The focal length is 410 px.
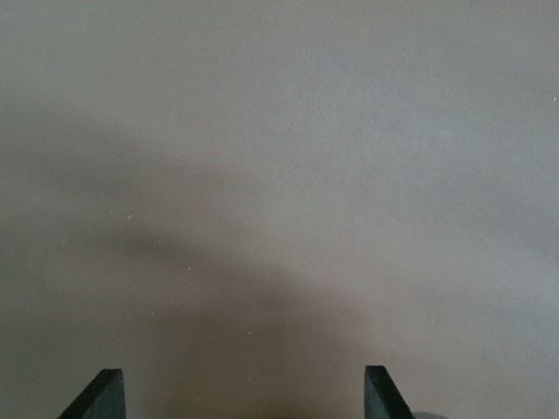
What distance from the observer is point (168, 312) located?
344mm

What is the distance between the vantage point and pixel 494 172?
346 millimetres

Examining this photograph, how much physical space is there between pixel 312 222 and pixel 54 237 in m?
0.21

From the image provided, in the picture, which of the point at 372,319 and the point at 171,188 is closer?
the point at 171,188

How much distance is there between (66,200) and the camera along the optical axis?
32.0 centimetres

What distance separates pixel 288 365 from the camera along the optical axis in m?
0.36

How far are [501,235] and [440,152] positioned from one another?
9.4 cm

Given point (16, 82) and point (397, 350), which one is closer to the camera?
point (16, 82)

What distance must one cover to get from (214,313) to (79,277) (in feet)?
0.38

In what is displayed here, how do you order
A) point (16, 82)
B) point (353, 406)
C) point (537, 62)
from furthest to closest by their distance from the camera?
point (353, 406)
point (537, 62)
point (16, 82)

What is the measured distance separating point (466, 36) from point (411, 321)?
0.24m

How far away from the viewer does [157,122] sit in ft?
1.04

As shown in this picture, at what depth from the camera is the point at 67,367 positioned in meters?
0.34

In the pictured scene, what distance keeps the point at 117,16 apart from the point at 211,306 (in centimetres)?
23.8

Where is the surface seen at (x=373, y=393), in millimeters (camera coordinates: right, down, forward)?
(31, 61, 133)

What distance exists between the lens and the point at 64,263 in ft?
1.08

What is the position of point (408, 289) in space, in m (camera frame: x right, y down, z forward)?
(0.113, 0.071, 0.358)

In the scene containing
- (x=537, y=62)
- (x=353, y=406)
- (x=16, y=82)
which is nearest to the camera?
(x=16, y=82)

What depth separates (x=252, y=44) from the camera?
1.024ft

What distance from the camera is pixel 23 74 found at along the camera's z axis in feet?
0.99

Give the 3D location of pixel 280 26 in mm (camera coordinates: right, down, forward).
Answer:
(0, -138, 312)
